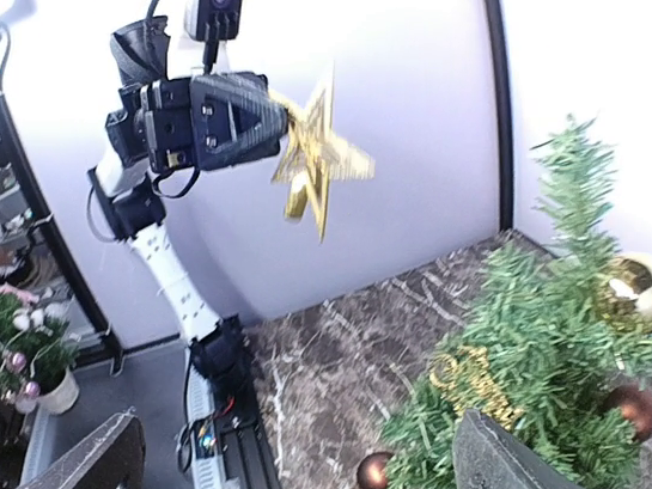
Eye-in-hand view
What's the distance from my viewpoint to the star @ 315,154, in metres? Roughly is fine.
0.21 m

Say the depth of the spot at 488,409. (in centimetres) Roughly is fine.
23 cm

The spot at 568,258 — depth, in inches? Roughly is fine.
8 in

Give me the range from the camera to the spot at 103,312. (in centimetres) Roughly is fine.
78 cm

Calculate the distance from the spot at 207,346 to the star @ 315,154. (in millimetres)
501 mm

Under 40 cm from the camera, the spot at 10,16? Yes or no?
No

